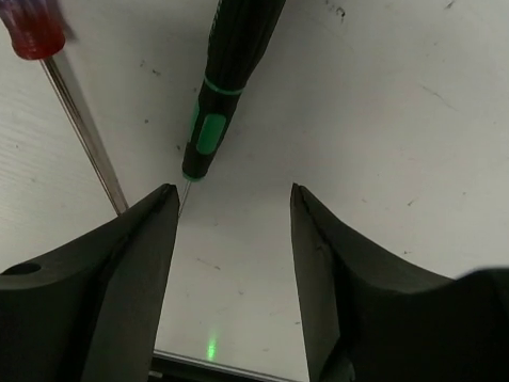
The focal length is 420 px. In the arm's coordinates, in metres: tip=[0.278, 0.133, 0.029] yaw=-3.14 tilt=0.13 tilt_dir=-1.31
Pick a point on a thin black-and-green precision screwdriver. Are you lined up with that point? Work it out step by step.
Thin black-and-green precision screwdriver: at (240, 34)
Spot straight below the gripper: (236, 156)
Gap right in the image ~ 0.003 m
Gap up in the image ~ 0.062 m
Image right, in the arm's axes = (cos(yaw), sin(yaw)) = (cos(-3.14), sin(-3.14)) = (-1.000, -0.002)
Image up, in the arm's axes = (-sin(yaw), cos(yaw)) = (0.002, -1.000)
Move = gap right * image right + gap up * image up = 0.003 * (-1.000, -0.002) + 0.062 * (0.002, -1.000) = (-0.003, -0.062) m
Target = tip + move = (0.278, 0.133) + (-0.003, -0.062) = (0.275, 0.071) m
Length of the move = sqrt((-0.003)**2 + (-0.062)**2) = 0.062 m
Lined up (within 0.02 m)? 0.062 >= 0.02, so no
